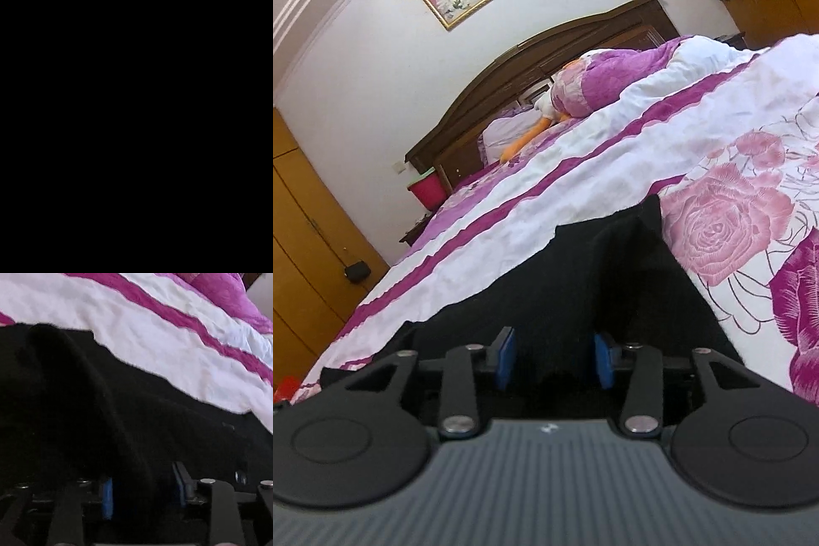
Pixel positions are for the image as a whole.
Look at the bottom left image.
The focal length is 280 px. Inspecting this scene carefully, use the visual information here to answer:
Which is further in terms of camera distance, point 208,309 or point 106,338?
point 208,309

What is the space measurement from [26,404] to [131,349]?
19.8 cm

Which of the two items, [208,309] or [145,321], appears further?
[208,309]

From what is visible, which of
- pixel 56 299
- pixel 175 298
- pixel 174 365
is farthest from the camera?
pixel 175 298

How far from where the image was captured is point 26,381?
6.39 inches

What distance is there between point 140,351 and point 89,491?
0.877 feet

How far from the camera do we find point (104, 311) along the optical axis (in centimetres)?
35.2

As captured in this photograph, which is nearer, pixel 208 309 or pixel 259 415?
pixel 259 415

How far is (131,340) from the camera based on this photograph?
1.122 ft

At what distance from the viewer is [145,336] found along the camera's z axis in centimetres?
36.8

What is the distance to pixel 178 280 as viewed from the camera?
2.888 feet

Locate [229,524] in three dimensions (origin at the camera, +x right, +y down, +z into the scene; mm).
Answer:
(26, 33, 71)

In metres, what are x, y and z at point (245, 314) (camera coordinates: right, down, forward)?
(0.419, -0.365, 0.963)

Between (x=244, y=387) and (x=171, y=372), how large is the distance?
0.182 m

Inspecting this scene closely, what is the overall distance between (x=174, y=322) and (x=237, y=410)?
0.708 feet

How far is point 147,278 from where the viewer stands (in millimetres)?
649

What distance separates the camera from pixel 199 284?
99.7 cm

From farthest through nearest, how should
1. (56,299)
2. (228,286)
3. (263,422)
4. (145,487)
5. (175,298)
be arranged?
(228,286) > (175,298) > (263,422) > (56,299) > (145,487)

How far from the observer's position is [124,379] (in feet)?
0.892

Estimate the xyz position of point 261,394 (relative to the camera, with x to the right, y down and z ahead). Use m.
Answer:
(0.245, -0.029, 0.500)

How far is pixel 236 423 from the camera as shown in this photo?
0.362 meters

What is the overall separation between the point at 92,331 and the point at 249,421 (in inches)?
10.08

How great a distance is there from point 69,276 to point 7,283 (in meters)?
0.128
